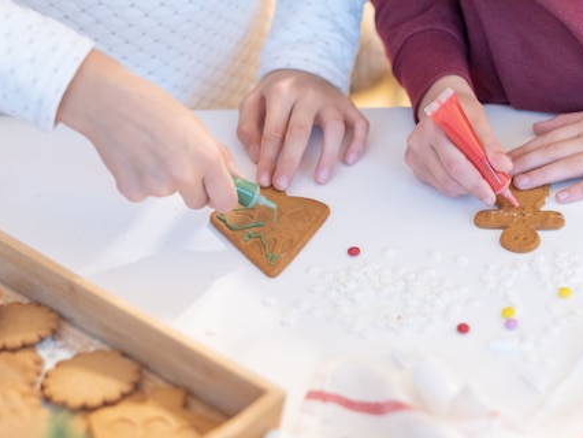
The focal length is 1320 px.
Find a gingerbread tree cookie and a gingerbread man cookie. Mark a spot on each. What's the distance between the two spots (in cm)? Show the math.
Gingerbread tree cookie: at (273, 229), depth ≈ 90.0 cm
Gingerbread man cookie: at (520, 219), depth ≈ 90.8 cm
Gap in the image plane ≈ 17.0 cm
Depth gap = 90.8 − 90.0 = 0.8 cm
Distance = √(gap in the image plane² + depth gap²) = √(17.0² + 0.8²) = 17.0 cm
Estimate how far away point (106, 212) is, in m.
0.922
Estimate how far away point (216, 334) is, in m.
0.825
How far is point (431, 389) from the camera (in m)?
0.757
